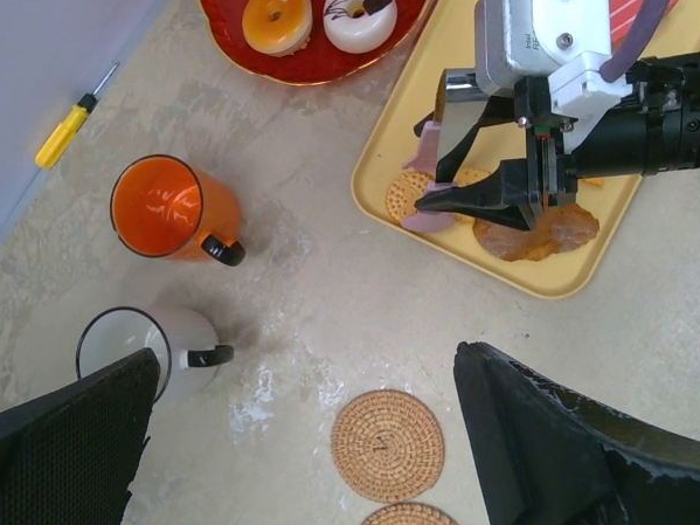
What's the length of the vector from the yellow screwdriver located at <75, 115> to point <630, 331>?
That's roughly 588 mm.
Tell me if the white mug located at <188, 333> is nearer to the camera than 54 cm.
Yep.
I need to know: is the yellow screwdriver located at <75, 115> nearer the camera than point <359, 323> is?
Nope.
